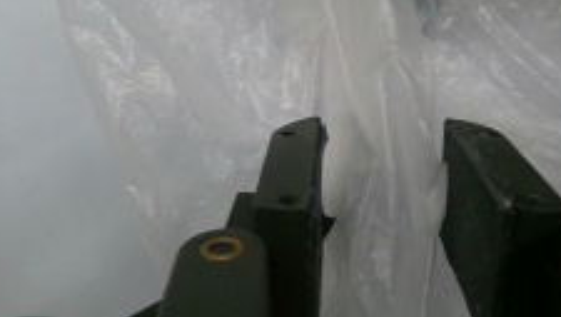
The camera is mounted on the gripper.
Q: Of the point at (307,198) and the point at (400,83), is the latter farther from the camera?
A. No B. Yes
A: B.
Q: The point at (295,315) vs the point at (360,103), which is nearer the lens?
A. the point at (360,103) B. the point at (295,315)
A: B.
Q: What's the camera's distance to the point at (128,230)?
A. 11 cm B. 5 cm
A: A.
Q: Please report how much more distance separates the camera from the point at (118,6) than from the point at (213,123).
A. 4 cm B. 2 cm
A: B.
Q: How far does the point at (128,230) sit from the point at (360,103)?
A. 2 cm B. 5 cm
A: B.
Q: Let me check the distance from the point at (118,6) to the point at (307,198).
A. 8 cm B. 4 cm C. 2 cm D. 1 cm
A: A.
